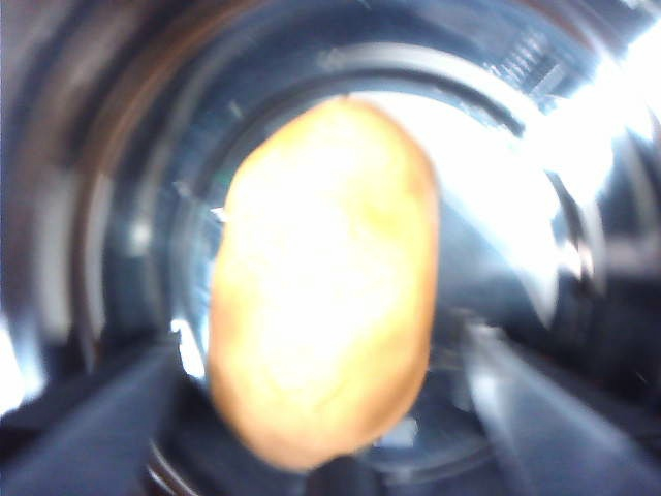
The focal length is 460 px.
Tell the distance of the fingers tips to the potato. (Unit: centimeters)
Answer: 4.2 cm
